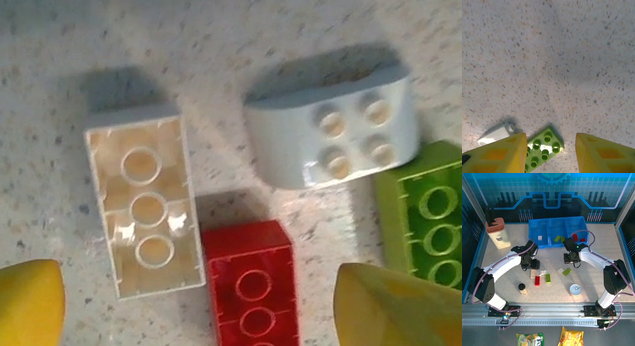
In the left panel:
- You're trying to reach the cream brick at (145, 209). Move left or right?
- The lateral correction needed for the cream brick at (145, 209) is to the left.
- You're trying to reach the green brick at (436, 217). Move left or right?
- The lateral correction needed for the green brick at (436, 217) is to the right.
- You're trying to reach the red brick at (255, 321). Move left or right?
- The lateral correction needed for the red brick at (255, 321) is to the right.
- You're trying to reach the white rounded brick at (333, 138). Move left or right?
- The lateral correction needed for the white rounded brick at (333, 138) is to the right.
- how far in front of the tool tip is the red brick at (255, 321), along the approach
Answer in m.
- The remaining forward travel before the fingers are even with the red brick at (255, 321) is 0.057 meters.
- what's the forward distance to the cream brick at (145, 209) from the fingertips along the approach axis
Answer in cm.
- Along the tool axis, the cream brick at (145, 209) sits beyond the tool tip by 6.0 centimeters.
